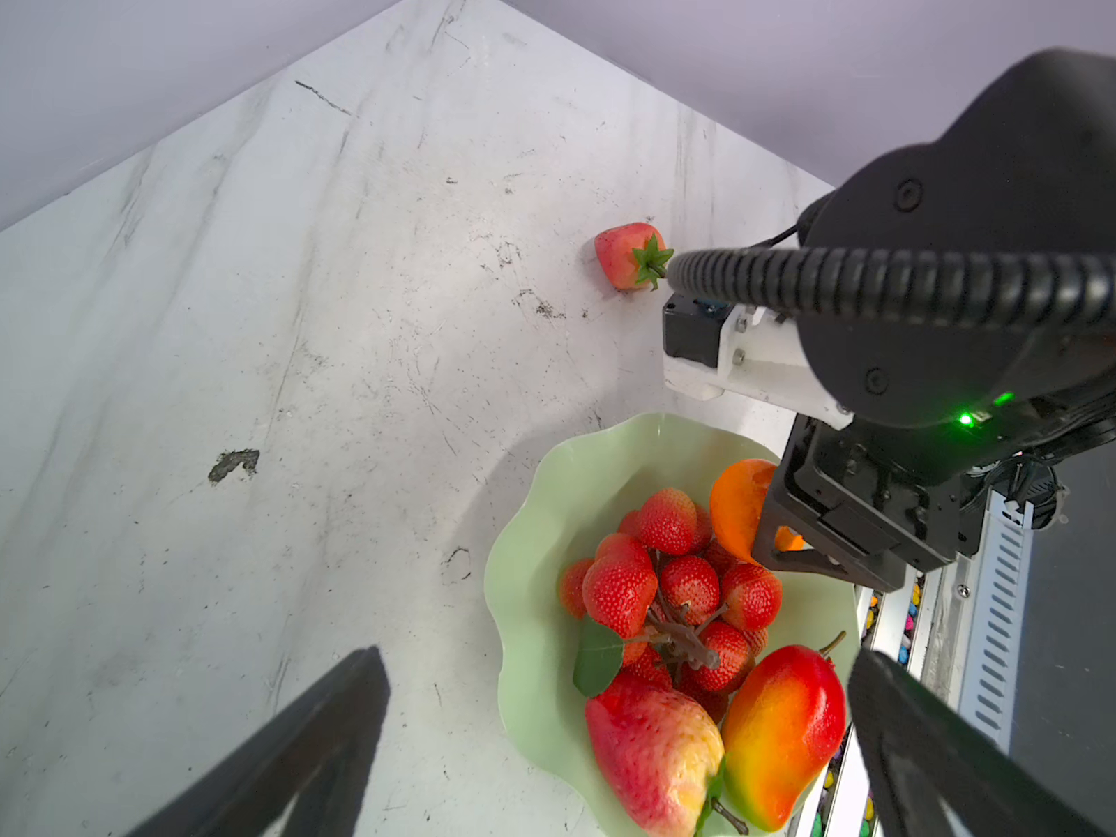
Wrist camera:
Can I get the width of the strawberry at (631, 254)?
Around 6 cm across.
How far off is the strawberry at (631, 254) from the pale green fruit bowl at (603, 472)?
Estimated: 19 cm.
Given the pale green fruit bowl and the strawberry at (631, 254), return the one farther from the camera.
The farther one is the strawberry.
